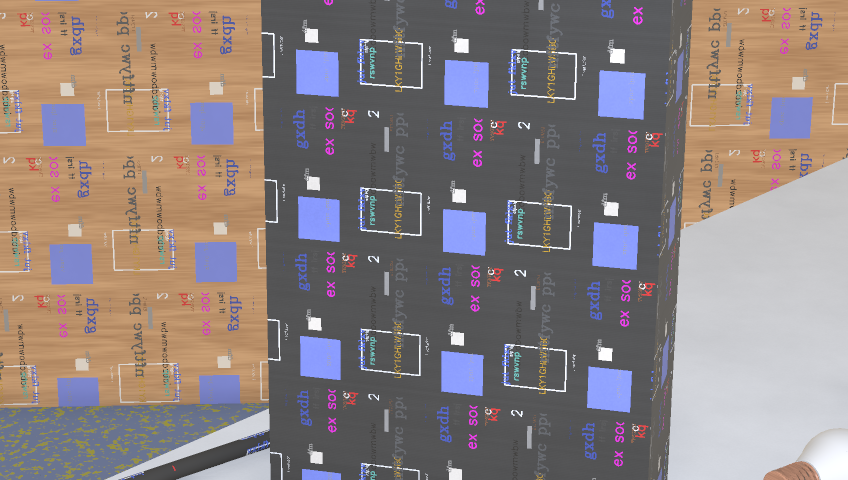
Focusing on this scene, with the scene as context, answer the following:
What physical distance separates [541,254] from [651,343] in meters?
0.053

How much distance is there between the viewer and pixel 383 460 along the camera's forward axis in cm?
77.0

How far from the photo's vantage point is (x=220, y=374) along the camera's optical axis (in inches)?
124.47

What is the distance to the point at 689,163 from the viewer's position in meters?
3.096

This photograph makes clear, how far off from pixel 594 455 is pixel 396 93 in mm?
161

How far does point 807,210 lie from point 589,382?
1.554 ft

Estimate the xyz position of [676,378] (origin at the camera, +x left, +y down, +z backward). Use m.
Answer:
(-0.121, 0.066, -0.919)

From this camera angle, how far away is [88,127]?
3014mm

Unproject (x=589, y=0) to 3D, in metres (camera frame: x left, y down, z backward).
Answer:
(-0.060, -0.086, -0.690)

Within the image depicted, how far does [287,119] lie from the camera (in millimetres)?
735

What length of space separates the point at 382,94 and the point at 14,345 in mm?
2498

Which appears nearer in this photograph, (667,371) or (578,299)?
(578,299)

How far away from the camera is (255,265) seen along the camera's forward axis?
3105 mm

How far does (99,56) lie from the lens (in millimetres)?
2978

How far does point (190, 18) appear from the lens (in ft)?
9.739

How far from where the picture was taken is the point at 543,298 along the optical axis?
2.395 feet

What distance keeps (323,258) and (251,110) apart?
2.294m

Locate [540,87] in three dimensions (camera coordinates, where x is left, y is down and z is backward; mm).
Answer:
(-43, -56, -705)

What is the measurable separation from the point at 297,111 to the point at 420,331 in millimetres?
98

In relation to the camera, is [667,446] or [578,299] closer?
[578,299]
